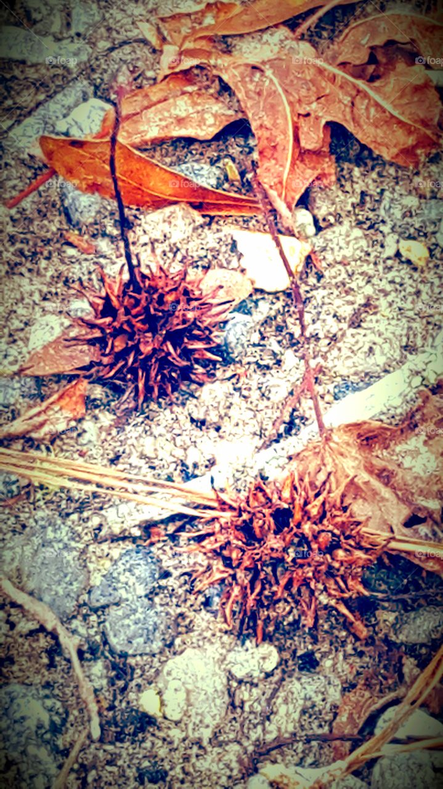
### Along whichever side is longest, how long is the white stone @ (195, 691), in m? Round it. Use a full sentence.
The longest side of the white stone @ (195, 691) is approximately 0.02 meters.

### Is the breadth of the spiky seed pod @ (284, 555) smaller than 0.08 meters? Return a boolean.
true

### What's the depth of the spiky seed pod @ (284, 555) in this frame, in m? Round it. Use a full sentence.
The spiky seed pod @ (284, 555) appears at a camera distance of 0.17 meters.

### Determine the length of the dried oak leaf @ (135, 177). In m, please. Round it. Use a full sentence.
Lengthwise, the dried oak leaf @ (135, 177) comes in at around 0.04 meters.

